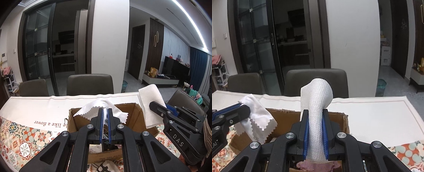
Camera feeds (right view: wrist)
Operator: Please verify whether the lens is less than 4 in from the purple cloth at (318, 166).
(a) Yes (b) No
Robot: b
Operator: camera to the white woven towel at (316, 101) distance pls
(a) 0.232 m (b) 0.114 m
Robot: b
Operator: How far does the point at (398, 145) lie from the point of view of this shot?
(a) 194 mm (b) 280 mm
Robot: b
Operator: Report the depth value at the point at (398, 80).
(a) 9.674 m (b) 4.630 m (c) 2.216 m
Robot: c
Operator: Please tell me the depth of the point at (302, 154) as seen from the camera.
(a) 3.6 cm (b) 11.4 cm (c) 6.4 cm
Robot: c
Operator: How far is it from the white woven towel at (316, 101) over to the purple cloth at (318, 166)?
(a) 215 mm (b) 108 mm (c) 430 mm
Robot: a
